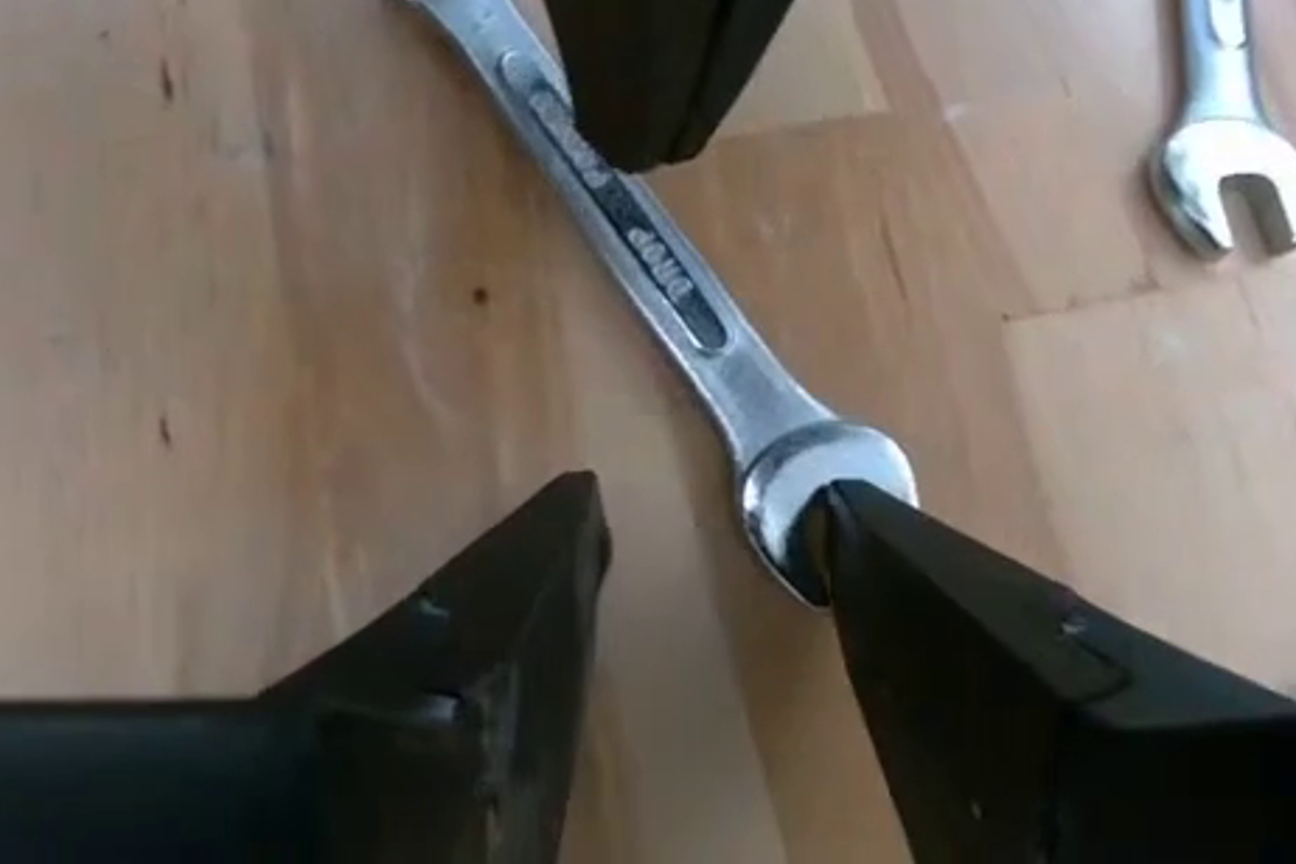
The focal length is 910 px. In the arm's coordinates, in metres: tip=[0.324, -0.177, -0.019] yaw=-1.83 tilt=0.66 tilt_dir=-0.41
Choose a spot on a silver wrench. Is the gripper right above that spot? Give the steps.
Silver wrench: at (629, 237)
Going straight down, the gripper lands at: (720, 524)
Error right in the picture ≈ -0.011 m
Error up in the picture ≈ 0.035 m
Picture right, in the arm's axes = (cos(yaw), sin(yaw)) = (cos(-1.83), sin(-1.83)) = (-0.256, -0.967)
Picture up, in the arm's axes = (-sin(yaw), cos(yaw)) = (0.967, -0.256)
Move = error right · picture right + error up · picture up = -0.011 · (-0.256, -0.967) + 0.035 · (0.967, -0.256) = (0.037, 0.002) m
Target = tip + move = (0.324, -0.177) + (0.037, 0.002) = (0.361, -0.175) m
Distance to move = √(0.037² + 0.002²) = 0.037 m
Lined up (within 0.02 m)? 0.037 ≥ 0.02, so no
